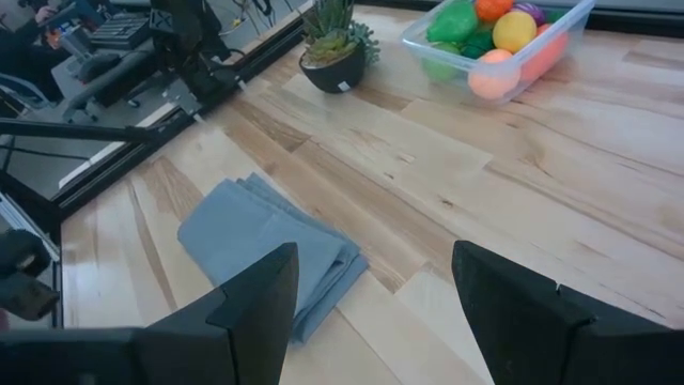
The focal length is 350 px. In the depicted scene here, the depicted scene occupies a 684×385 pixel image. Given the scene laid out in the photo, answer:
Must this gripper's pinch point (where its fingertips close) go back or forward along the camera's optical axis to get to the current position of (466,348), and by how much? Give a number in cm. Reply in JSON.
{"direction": "forward", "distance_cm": 14.6}

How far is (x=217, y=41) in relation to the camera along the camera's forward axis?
104.7 cm

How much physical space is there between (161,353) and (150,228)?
536mm

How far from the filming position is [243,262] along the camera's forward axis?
37.2 cm

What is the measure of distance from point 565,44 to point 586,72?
0.039 m

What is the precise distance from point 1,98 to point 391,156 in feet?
16.669

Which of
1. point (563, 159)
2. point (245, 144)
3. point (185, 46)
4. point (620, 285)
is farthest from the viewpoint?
point (185, 46)

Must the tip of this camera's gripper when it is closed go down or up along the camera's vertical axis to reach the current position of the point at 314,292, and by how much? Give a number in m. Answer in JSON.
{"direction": "down", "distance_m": 0.067}

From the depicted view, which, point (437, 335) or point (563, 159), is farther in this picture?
point (563, 159)

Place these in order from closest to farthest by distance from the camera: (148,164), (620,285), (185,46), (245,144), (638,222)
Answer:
1. (620,285)
2. (638,222)
3. (245,144)
4. (185,46)
5. (148,164)

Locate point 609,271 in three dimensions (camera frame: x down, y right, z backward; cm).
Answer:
(5.6, 19.6, -25.3)

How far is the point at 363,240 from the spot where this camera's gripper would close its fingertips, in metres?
0.245

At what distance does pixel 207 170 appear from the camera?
0.546 metres

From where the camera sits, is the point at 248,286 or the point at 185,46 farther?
the point at 185,46

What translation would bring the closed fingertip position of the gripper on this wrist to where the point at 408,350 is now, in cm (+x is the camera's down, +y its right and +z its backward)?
(10.3, 4.1, -16.0)

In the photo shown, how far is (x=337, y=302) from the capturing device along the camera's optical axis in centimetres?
31.8

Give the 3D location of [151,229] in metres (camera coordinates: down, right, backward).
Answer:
(0.051, -0.280, -0.502)

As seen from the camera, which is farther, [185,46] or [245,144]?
[185,46]

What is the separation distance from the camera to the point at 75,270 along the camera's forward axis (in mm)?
511

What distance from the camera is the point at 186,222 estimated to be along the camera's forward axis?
0.436 m

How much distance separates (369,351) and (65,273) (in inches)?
19.54

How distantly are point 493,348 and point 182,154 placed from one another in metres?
0.630

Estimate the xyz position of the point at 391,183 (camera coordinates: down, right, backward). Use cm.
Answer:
(-1.2, 5.4, -38.5)

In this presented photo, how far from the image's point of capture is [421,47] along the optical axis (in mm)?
405

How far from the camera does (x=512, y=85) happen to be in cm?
36.6

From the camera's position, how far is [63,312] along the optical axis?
45.8 centimetres

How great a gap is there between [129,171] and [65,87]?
58.0 centimetres
